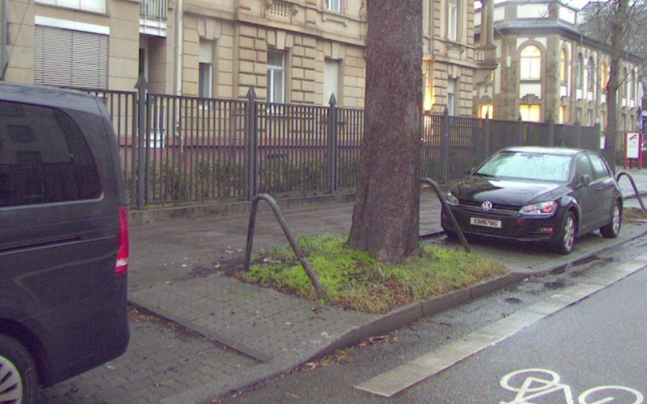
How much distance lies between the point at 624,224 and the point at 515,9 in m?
32.4

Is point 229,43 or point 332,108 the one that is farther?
point 229,43

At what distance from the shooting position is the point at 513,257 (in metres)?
9.36

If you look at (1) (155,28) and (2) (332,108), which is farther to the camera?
(1) (155,28)

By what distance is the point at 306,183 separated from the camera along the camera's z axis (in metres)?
13.9

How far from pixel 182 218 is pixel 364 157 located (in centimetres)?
397

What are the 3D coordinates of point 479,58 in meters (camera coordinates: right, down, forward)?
(7.25, -6.59, 32.93)

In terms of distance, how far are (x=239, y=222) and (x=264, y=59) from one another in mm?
11173

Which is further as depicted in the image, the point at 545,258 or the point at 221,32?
the point at 221,32

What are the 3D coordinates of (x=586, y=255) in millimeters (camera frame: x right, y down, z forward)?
(3567, 683, 10150)

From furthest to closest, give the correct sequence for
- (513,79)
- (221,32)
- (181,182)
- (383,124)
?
(513,79) → (221,32) → (181,182) → (383,124)

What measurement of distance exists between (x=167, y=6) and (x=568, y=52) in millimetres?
33338

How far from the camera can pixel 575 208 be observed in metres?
10.3

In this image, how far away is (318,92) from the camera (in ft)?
76.2

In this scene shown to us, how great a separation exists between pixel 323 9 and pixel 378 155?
662 inches

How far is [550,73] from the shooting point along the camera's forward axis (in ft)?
139

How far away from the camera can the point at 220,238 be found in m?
8.79

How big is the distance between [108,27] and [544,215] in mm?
11189

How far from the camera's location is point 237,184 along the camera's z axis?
1177 centimetres

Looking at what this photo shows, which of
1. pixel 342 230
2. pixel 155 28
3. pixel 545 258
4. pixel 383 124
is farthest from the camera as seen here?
pixel 155 28

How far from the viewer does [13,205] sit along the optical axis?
302 centimetres

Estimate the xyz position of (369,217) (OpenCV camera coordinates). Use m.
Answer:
(0.47, 0.15, 7.47)

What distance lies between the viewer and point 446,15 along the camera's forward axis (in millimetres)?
30335
